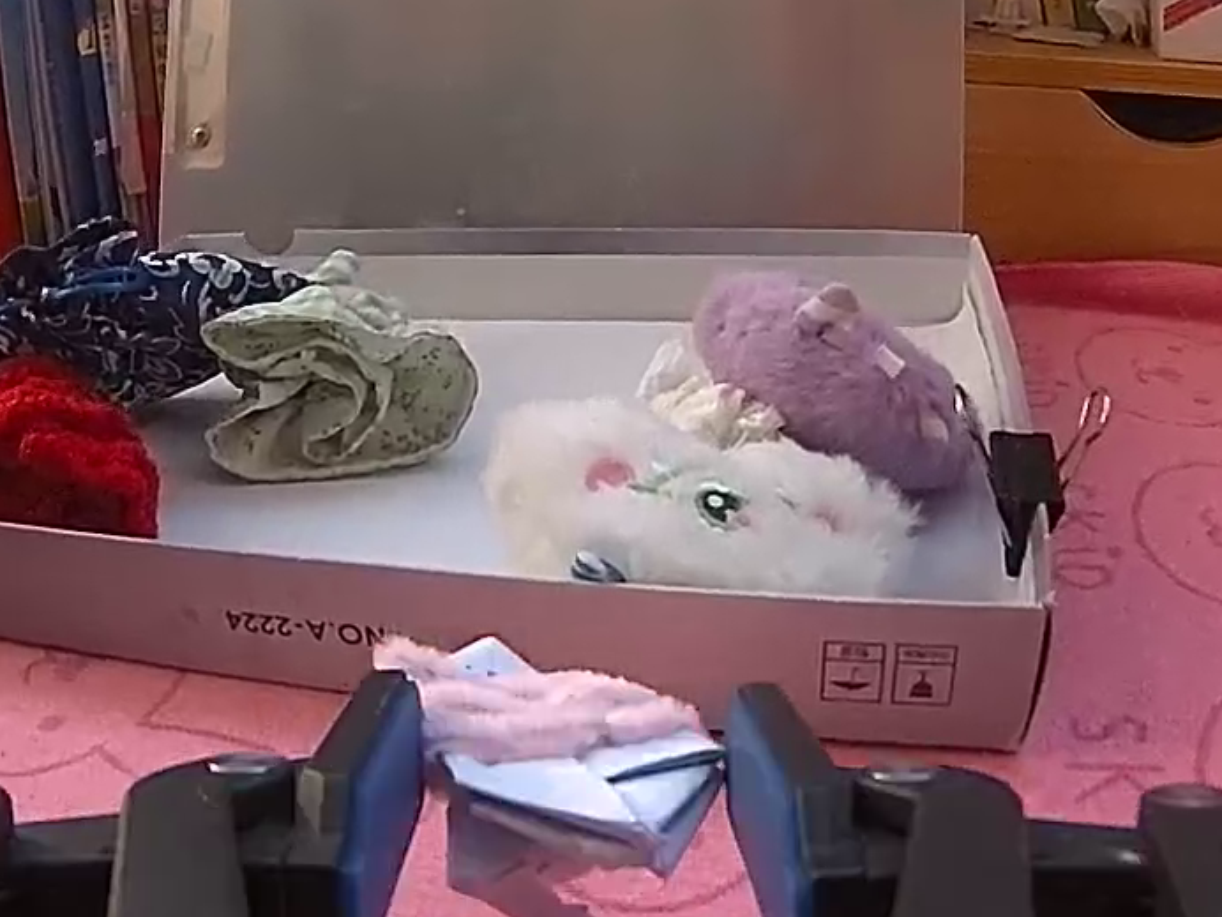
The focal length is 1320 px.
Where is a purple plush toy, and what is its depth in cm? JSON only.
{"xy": [846, 387], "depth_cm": 29.8}
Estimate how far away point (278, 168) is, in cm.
50.4
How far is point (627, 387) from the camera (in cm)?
40.7
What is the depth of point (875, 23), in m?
0.438
